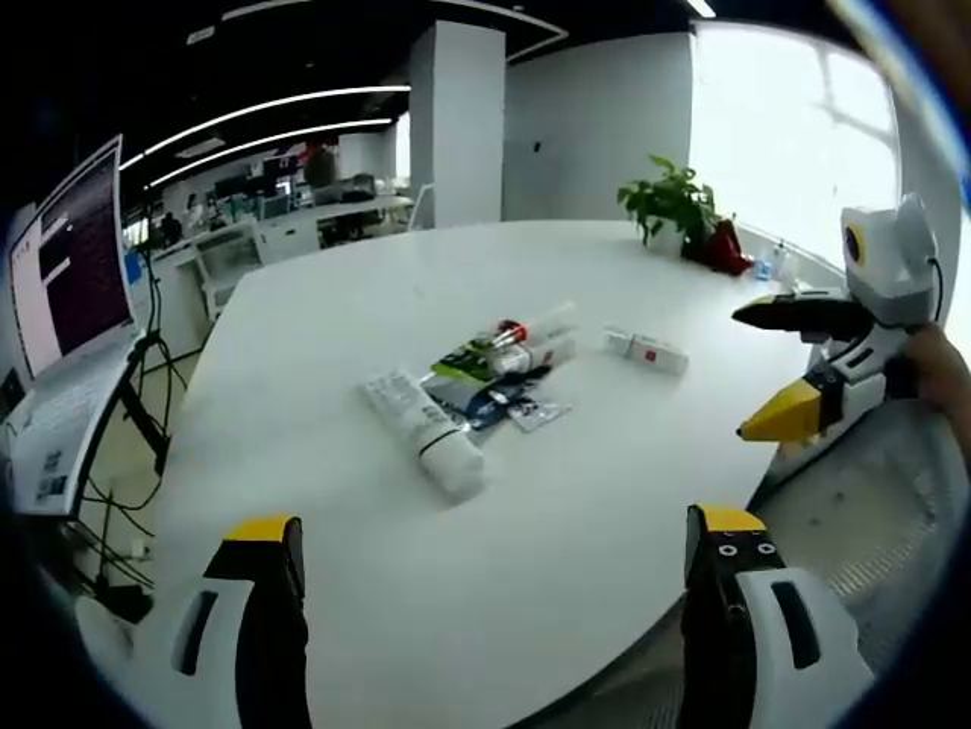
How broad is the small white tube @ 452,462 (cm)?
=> about 4.2 centimeters
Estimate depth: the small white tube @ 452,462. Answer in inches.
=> about 9.3 inches
